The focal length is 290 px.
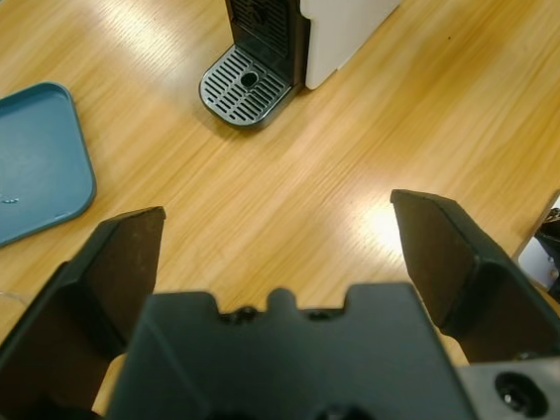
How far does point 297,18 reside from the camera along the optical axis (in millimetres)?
243

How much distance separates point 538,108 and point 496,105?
49mm

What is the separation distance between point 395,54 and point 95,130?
35.8 cm

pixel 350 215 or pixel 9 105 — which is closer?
pixel 350 215

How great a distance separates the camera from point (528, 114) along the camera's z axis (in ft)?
1.096

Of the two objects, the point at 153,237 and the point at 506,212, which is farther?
the point at 506,212

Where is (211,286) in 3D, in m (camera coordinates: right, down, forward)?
(-0.070, 0.078, 0.294)

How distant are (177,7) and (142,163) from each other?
209mm

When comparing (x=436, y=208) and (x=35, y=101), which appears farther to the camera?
(x=35, y=101)

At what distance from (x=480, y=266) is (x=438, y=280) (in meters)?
0.018

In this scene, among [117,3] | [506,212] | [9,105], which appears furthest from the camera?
[117,3]

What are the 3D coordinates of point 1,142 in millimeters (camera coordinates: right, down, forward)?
(-321, -78, 337)

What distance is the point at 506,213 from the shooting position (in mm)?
306

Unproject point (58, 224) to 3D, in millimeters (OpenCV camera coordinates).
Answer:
(-235, 15, 311)

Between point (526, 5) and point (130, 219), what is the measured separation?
0.523 metres

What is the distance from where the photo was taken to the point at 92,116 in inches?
13.57

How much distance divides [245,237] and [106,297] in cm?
23.0

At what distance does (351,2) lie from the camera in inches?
10.63

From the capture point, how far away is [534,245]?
11.32 inches

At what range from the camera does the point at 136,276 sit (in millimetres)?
93

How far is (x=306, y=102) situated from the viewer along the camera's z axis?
344 millimetres

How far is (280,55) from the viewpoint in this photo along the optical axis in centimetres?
29.7

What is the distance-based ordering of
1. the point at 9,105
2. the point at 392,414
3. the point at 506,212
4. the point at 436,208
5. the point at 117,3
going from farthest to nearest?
the point at 117,3, the point at 9,105, the point at 506,212, the point at 436,208, the point at 392,414
